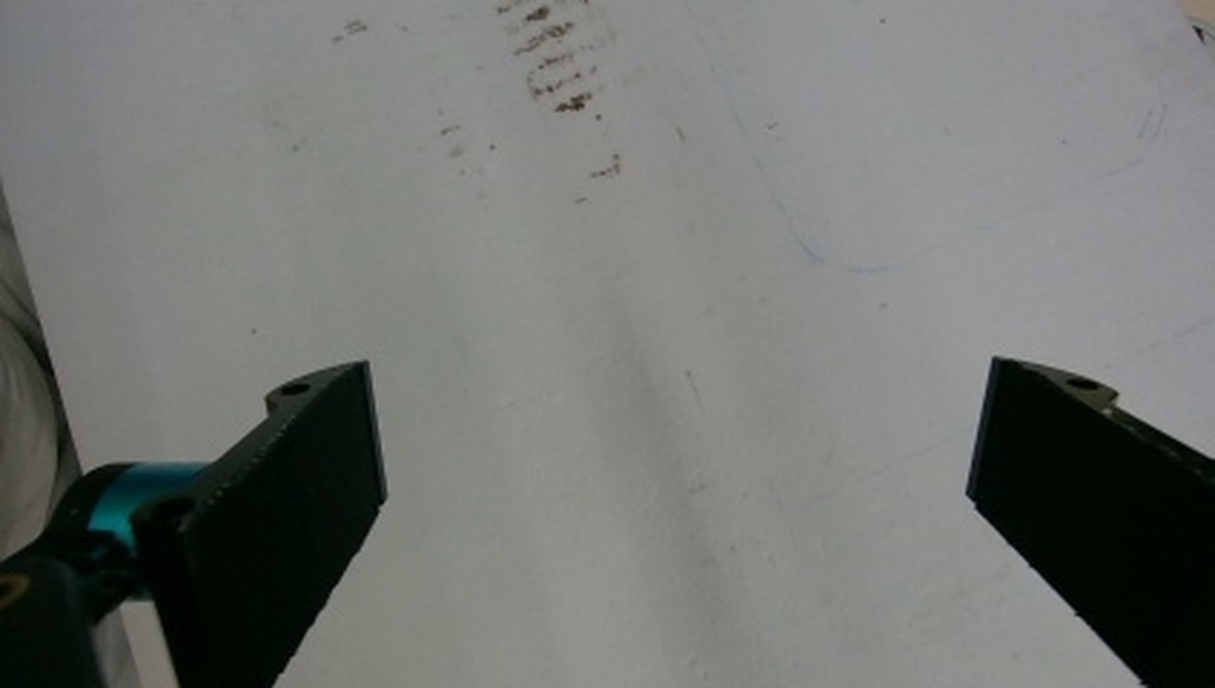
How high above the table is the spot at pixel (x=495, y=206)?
0.0 cm

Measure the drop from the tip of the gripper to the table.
13.9 cm

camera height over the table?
25.1 cm

